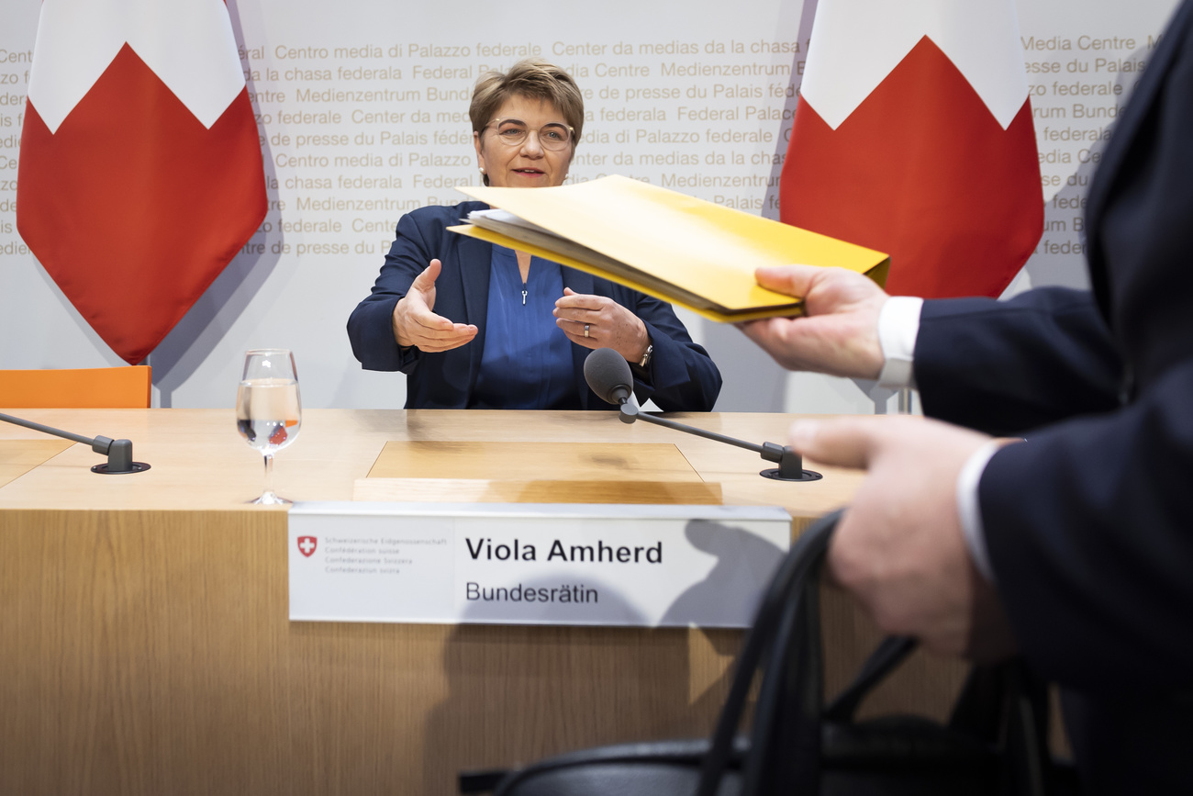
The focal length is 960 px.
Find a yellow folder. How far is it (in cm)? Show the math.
Position in the image: (663, 243)
Edges: (460, 190), (886, 279)
Span in pixels = sqrt((886 - 460)^2 + (279 - 190)^2) = 435 px
Real span: about 32.1 cm
Distance = focal length * real span / span in pixels = 960 * 32.1 / 435 = 70.8 cm
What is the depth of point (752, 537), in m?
0.701
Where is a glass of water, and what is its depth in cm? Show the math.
Position in the image: (269, 409)
Edges: (269, 349), (269, 504)
Span in pixels = 504 - 349 = 155 px
Real span: about 12.8 cm
Distance = focal length * real span / span in pixels = 960 * 12.8 / 155 = 79.3 cm
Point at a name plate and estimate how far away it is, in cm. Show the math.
Position in the image: (532, 562)
Edges: (293, 562), (783, 555)
Span in pixels = sqrt((783 - 293)^2 + (562 - 555)^2) = 490 px
Real span: about 35.8 cm
Distance = focal length * real span / span in pixels = 960 * 35.8 / 490 = 70.1 cm
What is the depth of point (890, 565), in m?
0.433
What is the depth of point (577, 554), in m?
0.703
